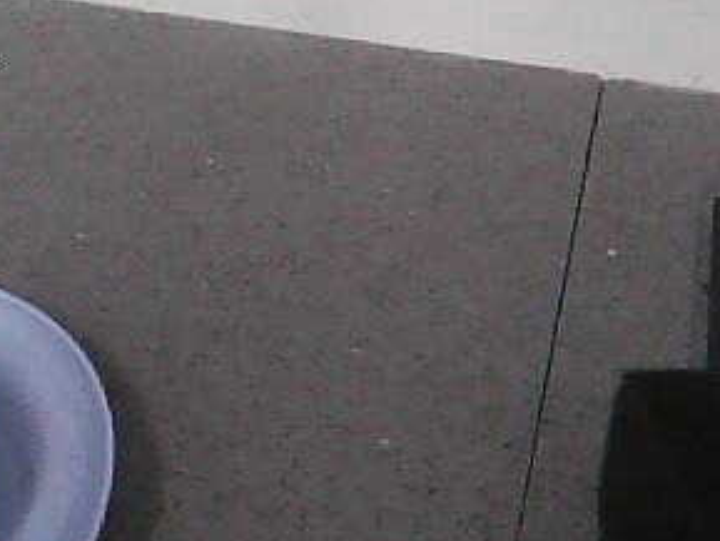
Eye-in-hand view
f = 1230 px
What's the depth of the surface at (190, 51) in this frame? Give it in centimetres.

Estimated at 70.5 centimetres.

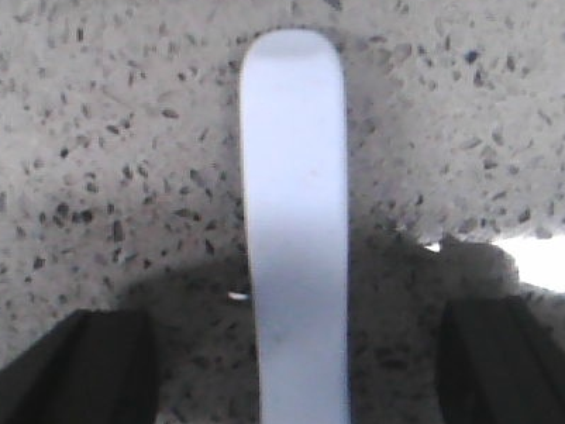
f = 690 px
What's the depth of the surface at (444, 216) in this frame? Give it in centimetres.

Estimated at 13.5 centimetres.

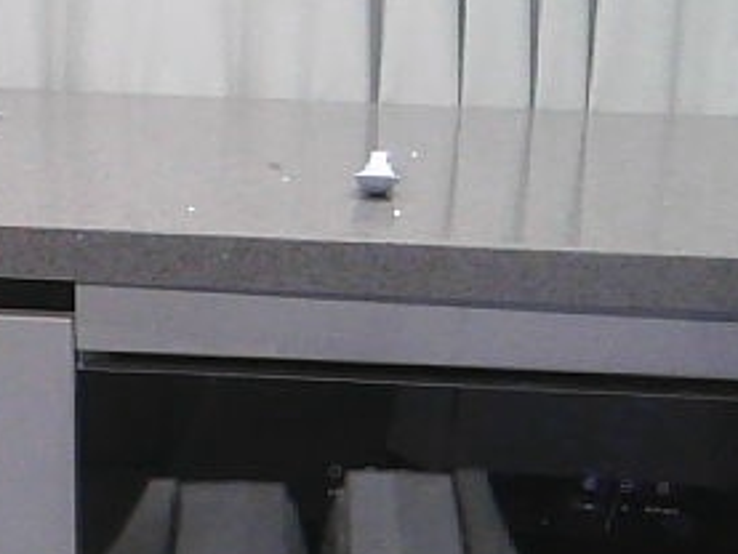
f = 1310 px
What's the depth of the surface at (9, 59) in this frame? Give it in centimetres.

Estimated at 151.4 centimetres.

